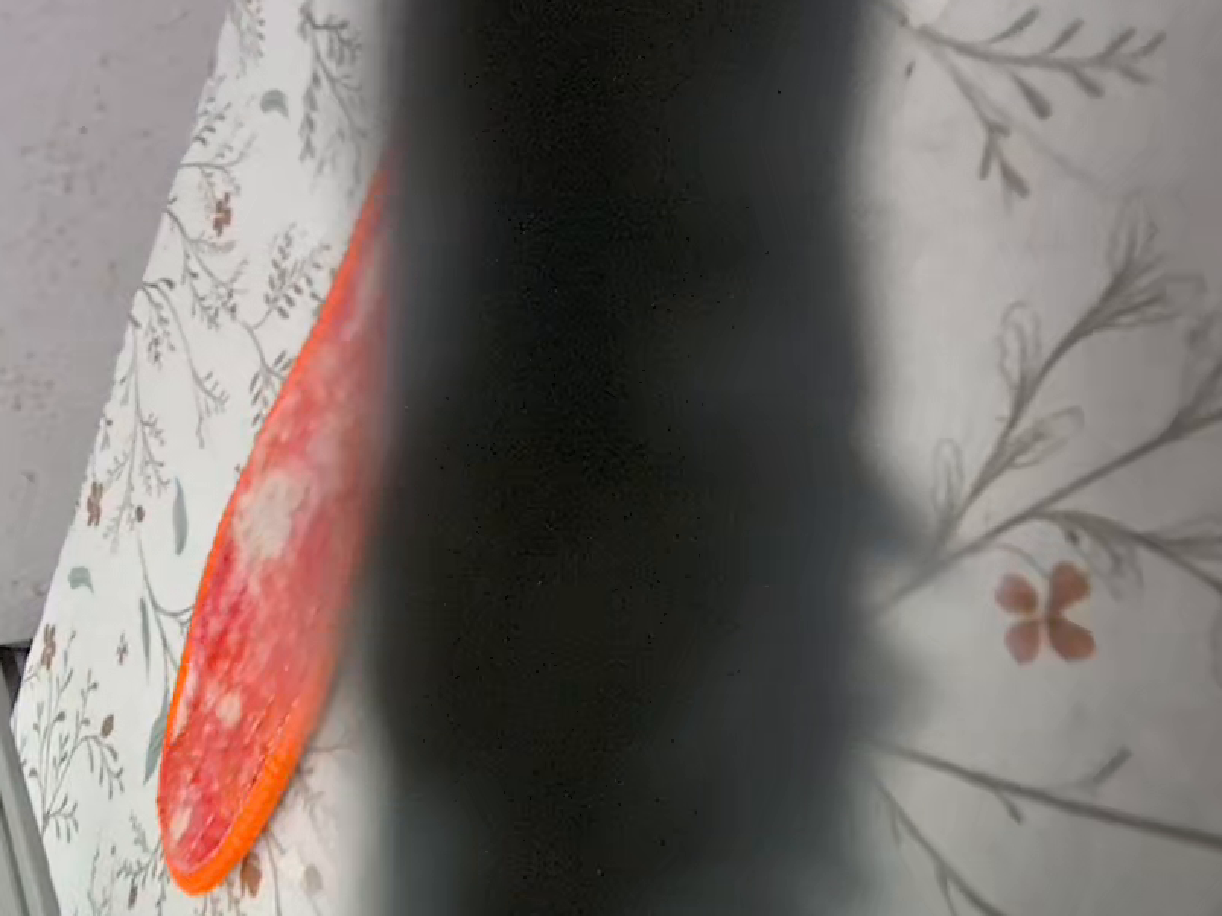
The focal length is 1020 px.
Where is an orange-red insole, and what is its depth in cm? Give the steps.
Location: (280, 566)
Opposite edges: (191, 892), (375, 247)
Apparent size = sqrt((375 - 191)**2 + (892 - 247)**2) = 671 px
Actual size ~ 16.7 cm
Depth = focal length * actual size / apparent size = 1020 * 16.7 / 671 = 25.4 cm
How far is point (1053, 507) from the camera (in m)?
0.128
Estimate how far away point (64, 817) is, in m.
0.388
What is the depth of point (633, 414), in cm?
18.5
